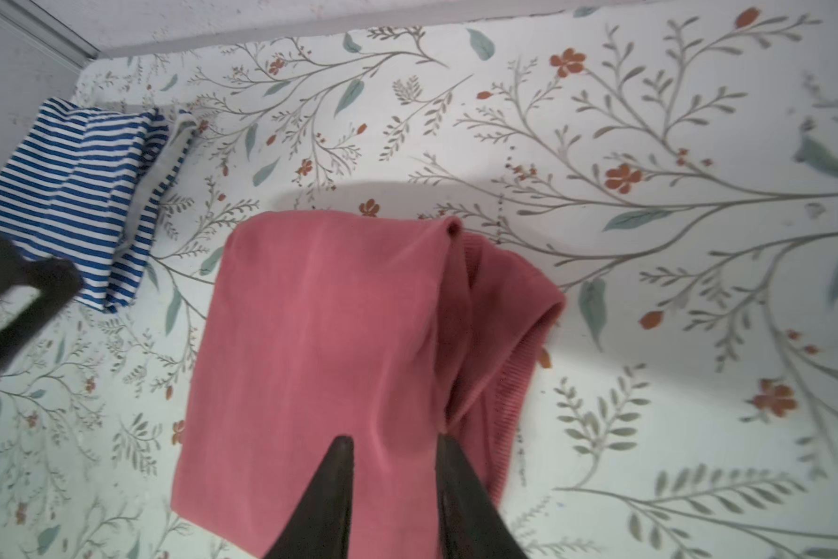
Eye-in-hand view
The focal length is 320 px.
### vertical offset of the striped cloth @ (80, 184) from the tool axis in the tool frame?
up 1.0 inches

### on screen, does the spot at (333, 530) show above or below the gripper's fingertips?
below

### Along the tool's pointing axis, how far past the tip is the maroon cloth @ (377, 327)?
2.2 inches

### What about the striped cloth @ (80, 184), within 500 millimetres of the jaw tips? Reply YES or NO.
YES

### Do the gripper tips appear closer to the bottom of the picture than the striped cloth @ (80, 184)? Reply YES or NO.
YES

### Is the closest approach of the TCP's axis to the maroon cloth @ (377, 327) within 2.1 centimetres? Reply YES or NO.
YES

